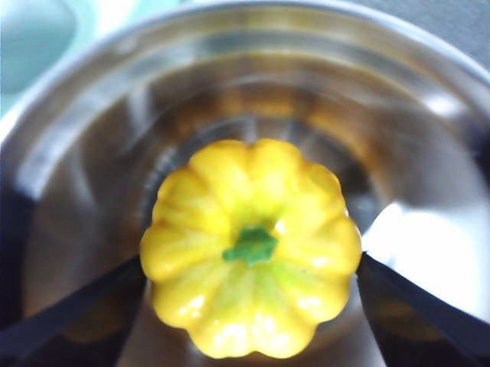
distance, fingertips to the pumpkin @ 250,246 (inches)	1.1
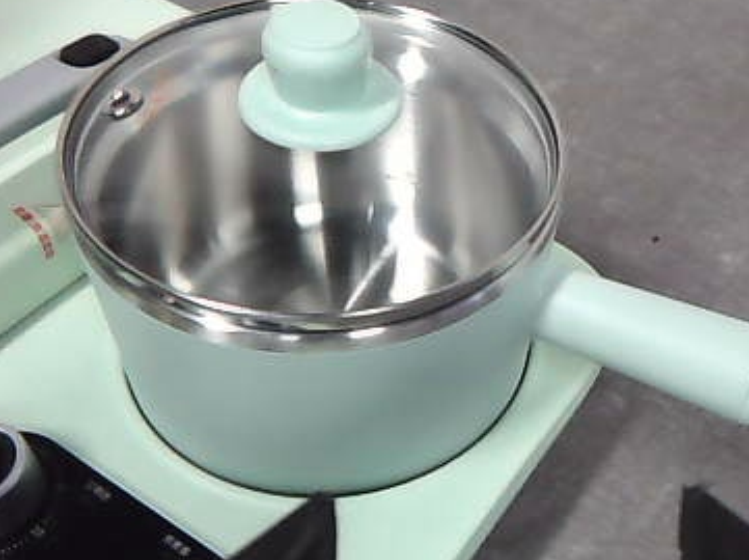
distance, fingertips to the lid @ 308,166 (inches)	7.4
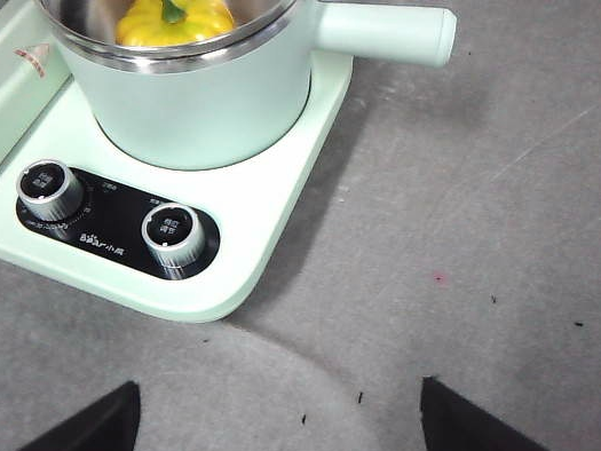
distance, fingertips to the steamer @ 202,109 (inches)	8.2
